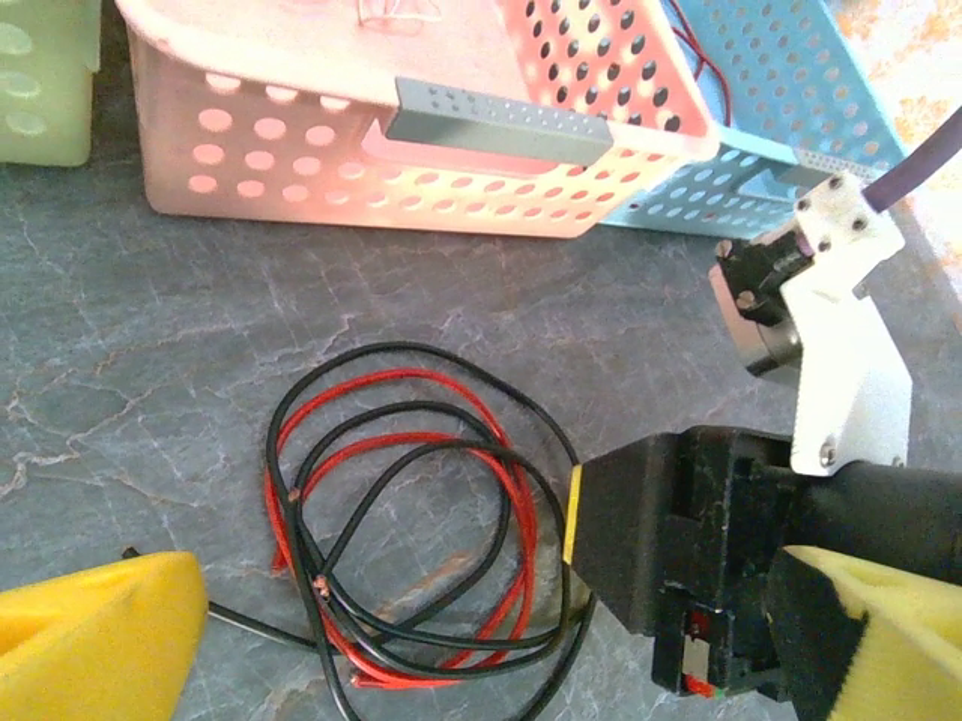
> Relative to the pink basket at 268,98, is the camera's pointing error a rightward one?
yes
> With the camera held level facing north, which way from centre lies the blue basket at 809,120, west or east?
east
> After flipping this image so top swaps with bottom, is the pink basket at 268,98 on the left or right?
left
